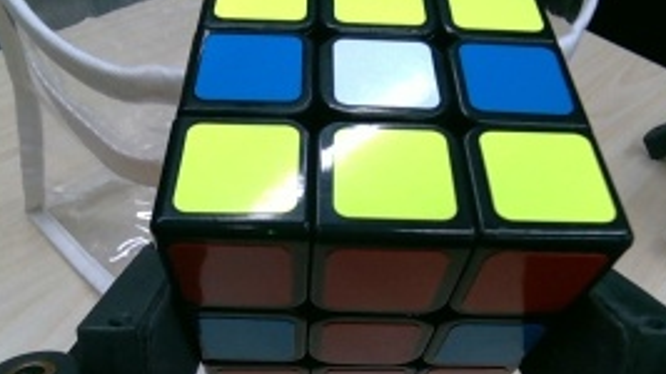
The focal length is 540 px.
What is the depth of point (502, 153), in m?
0.069
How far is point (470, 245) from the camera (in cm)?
6.4
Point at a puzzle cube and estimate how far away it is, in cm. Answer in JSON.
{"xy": [390, 223], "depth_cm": 6.4}
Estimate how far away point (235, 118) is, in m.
0.070
